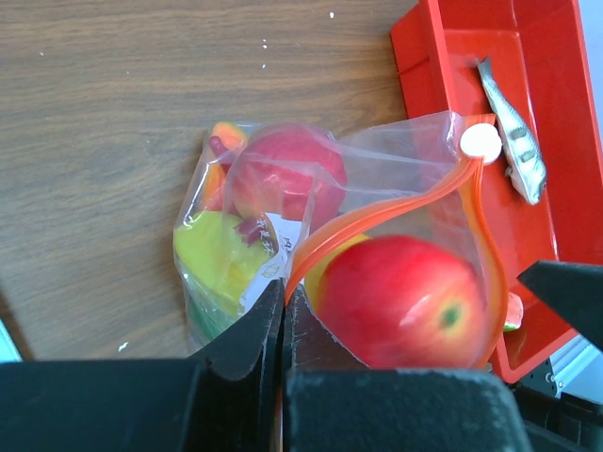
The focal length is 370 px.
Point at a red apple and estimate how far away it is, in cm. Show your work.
Position in the image: (400, 300)
Edge pixels: (317, 301), (483, 301)
Span in the image = 483 - 317 = 166 px
Physical span ≈ 7.4 cm
Depth = focal length * physical span / span in the image = 370 * 7.4 / 166 = 16.5 cm
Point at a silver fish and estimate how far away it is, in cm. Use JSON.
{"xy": [526, 169], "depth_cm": 48.9}
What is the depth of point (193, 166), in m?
0.323
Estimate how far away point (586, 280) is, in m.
0.151
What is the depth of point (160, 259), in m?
0.307
